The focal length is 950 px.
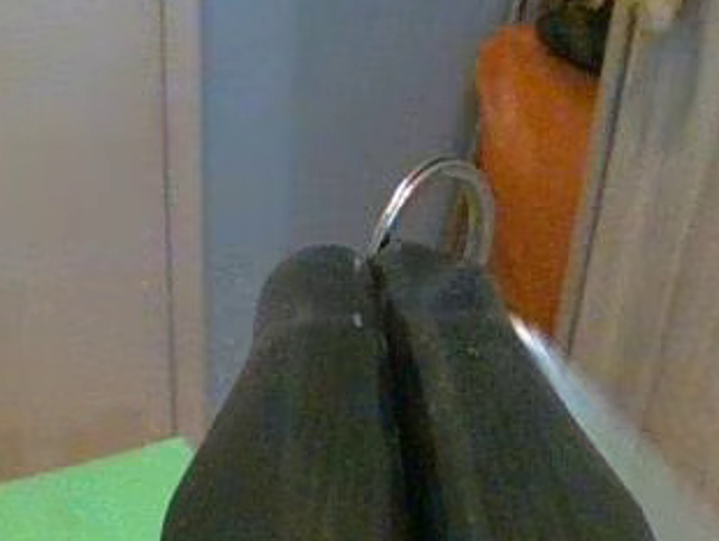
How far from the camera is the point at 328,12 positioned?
937 mm

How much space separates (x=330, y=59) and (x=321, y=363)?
3.011ft

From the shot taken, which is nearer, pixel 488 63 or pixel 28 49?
pixel 28 49

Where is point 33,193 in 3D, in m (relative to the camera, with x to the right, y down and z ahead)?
(-0.311, -0.072, 0.876)

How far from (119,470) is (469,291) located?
46.2 cm

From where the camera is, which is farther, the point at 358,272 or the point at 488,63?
the point at 488,63

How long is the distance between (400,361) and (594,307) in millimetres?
780

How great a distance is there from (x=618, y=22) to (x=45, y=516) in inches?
21.42

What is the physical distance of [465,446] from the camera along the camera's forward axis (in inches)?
2.59

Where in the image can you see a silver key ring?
(434, 203)

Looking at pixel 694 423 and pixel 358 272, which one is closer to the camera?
pixel 358 272

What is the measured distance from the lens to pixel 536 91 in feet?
3.084

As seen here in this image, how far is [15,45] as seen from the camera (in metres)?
0.808

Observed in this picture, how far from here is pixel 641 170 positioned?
758 millimetres

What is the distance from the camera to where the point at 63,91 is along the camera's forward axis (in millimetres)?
848

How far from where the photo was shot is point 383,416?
0.070 meters

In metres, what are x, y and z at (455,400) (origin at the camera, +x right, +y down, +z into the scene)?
(0.007, 0.009, 0.069)

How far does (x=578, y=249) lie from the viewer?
0.831m
